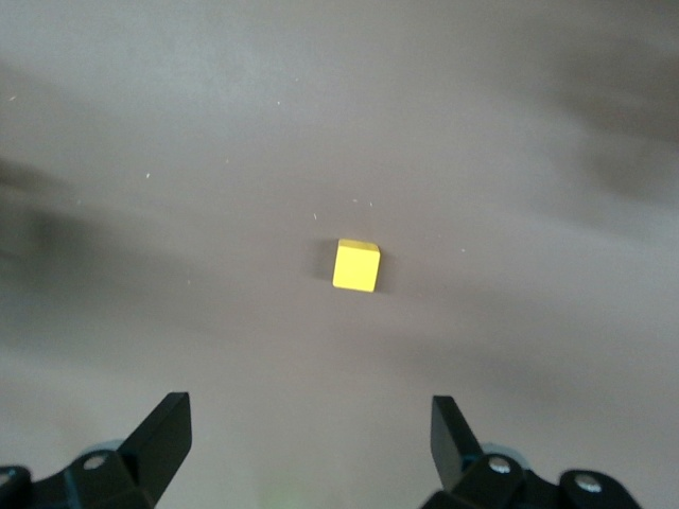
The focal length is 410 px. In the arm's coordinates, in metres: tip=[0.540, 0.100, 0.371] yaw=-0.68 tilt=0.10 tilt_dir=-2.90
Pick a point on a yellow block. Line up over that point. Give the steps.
Yellow block: at (357, 264)
Where the gripper would land: (347, 252)
Offset right in the picture ≈ 0.012 m
Offset up in the picture ≈ -0.015 m
Picture right, in the arm's axes = (cos(yaw), sin(yaw)) = (cos(-0.68), sin(-0.68)) = (0.778, -0.629)
Picture up, in the arm's axes = (-sin(yaw), cos(yaw)) = (0.629, 0.778)
Move = offset right · picture right + offset up · picture up = 0.012 · (0.778, -0.629) + (-0.015) · (0.629, 0.778) = (0.000, -0.019) m
New position = tip + move = (0.540, 0.100) + (0.000, -0.019) = (0.540, 0.081) m
Distance to move = √(0.000² + (-0.019)²) = 0.019 m
Lined up before moving (within 0.02 m)? 0.019 < 0.02, so yes
